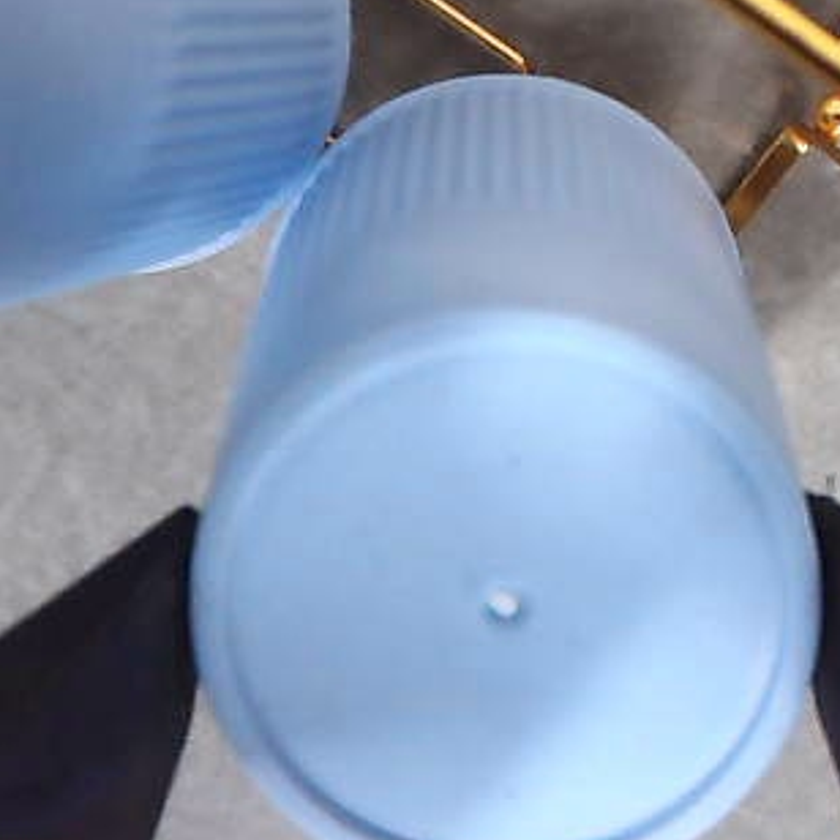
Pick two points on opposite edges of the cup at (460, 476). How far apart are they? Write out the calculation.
Physical size ≈ 5.2 cm
Endpoints: (233, 417), (814, 568)
Size in pixels = √((814 - 233)² + (568 - 417)²) = 600 px
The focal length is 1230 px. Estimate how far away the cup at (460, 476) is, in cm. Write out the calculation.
Depth = focal length × physical size / size in pixels = 1230 × 5.2 / 600 = 10.7 cm
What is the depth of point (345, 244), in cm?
12.3
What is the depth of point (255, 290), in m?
0.256
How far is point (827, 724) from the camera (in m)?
0.112
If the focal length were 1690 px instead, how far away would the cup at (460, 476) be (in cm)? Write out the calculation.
Depth = focal length × physical size / size in pixels = 1690 × 5.2 / 600 = 14.6 cm
